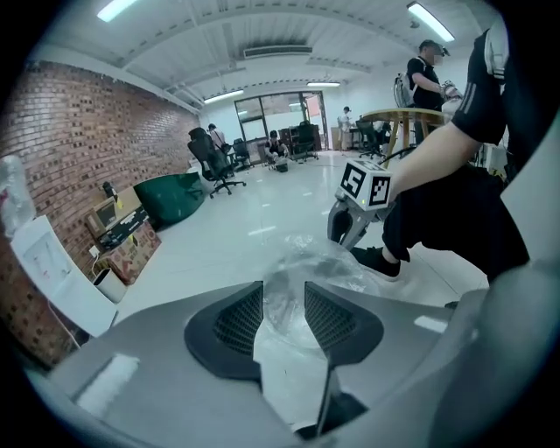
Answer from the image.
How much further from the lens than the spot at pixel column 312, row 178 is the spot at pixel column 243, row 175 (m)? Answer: Approximately 1.33 m.
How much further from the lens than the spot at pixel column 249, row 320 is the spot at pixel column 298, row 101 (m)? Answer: Approximately 3.78 m.
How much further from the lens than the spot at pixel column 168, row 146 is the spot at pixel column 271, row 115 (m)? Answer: Approximately 2.05 m.
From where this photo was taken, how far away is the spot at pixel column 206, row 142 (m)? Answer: Approximately 1.60 m.
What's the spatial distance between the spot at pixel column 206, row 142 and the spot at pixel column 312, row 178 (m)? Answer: Approximately 1.70 m.
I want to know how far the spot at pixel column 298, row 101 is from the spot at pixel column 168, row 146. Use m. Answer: Approximately 4.51 m.
